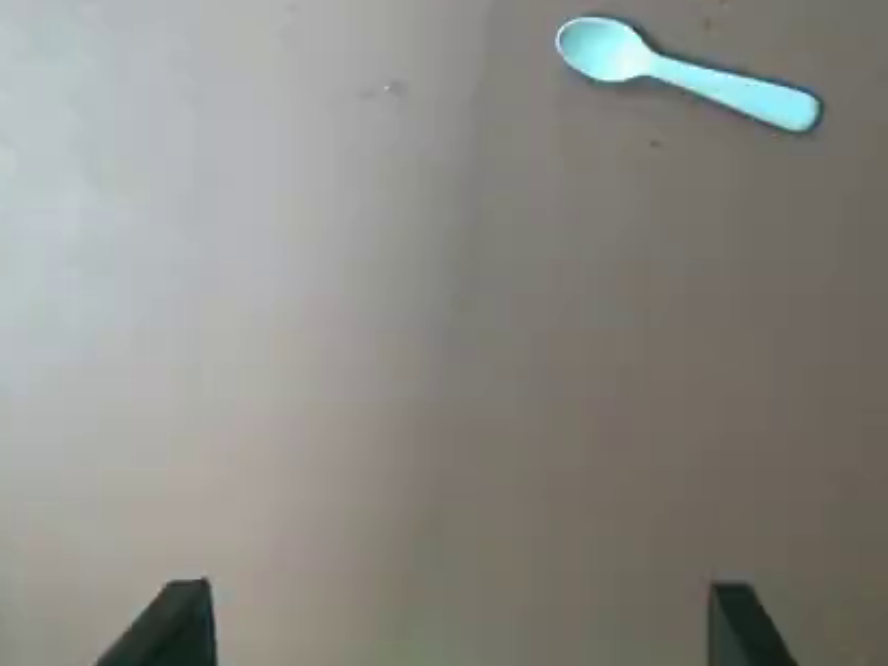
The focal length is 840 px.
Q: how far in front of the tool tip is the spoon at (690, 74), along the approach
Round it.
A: Looks like 34 cm.
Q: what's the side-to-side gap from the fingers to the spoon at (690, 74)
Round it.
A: Close to 11 cm to the right.
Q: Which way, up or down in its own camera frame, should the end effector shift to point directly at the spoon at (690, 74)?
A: That's a move up.
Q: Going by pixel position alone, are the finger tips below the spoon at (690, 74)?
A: Yes.
